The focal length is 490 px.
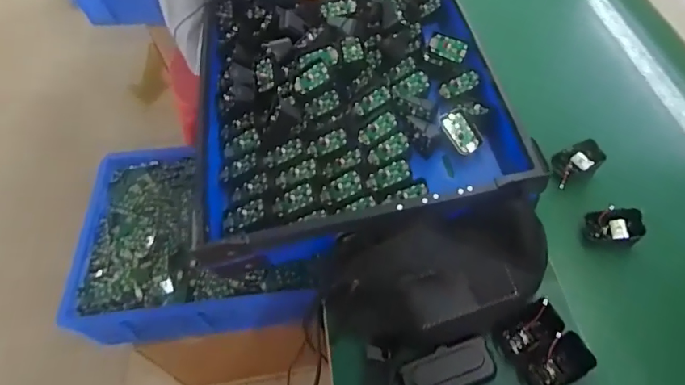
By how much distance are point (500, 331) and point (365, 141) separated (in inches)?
12.95

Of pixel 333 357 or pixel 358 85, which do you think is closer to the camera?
pixel 333 357

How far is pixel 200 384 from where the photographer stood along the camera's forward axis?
1262mm

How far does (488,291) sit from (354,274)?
0.511ft

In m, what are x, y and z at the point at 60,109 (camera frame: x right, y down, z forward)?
(-1.031, -0.310, 1.859)

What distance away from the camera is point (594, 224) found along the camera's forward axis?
0.626 metres

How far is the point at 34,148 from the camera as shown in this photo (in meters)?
1.776

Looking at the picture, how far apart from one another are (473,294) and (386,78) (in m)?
0.387

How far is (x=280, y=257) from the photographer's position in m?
0.643

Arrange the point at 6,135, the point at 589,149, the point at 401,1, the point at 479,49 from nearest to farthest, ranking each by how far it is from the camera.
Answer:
the point at 589,149 < the point at 479,49 < the point at 401,1 < the point at 6,135

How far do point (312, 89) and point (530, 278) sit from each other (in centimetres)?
43.2

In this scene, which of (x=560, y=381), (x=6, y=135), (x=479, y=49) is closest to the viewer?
(x=560, y=381)

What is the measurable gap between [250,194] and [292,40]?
0.294m

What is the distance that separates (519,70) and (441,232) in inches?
58.07

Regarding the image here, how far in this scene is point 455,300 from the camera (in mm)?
552

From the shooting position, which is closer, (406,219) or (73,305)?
(406,219)

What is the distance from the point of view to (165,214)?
3.322 feet

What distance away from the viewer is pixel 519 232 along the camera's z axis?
0.565 m

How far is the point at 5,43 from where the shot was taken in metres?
1.959

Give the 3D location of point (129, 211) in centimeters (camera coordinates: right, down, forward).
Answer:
(-42.8, 3.5, 102.9)

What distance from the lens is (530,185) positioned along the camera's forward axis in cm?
58.6

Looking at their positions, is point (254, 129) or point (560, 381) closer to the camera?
point (560, 381)

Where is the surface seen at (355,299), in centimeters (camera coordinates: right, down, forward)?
(1.7, 12.4, 57.3)
